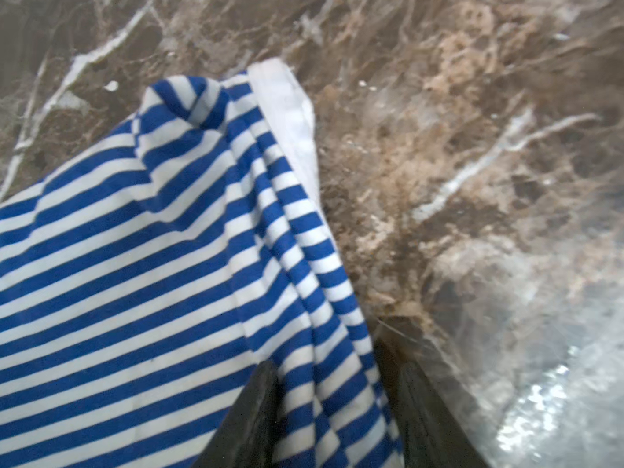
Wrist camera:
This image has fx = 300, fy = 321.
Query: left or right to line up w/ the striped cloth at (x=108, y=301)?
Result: Left
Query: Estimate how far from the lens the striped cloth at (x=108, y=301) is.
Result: 0.109 metres
